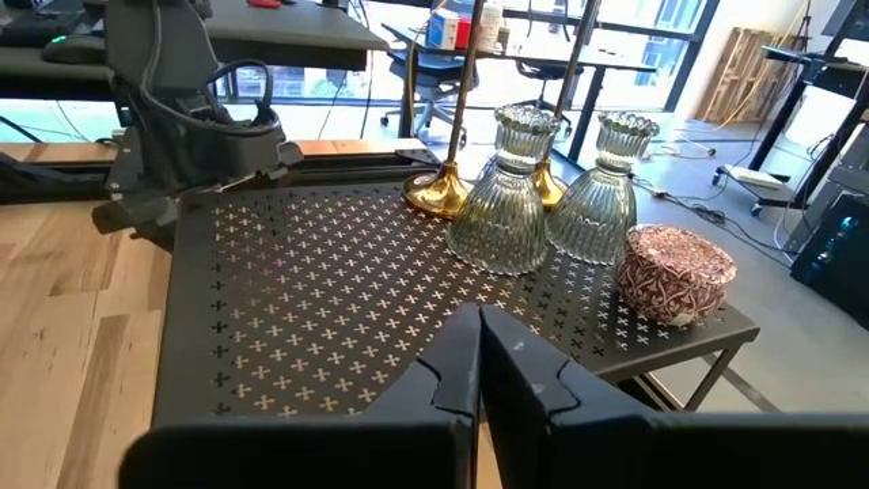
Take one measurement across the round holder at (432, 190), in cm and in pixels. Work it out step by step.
Actual size ≈ 4.5 cm
Edge pixels: (412, 207), (463, 183)
Size in pixels = √((463 − 412)² + (207 − 183)²) = 56 px
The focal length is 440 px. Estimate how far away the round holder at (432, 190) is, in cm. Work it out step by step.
Distance from the camera = focal length × actual size / size in pixels = 440 × 4.5 / 56 = 35.4 cm
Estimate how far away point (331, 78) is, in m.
3.412
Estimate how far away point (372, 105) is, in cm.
346.9
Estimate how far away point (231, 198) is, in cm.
30.8
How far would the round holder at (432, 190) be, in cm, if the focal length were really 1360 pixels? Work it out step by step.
Distance from the camera = focal length × actual size / size in pixels = 1360 × 4.5 / 56 = 109.3 cm
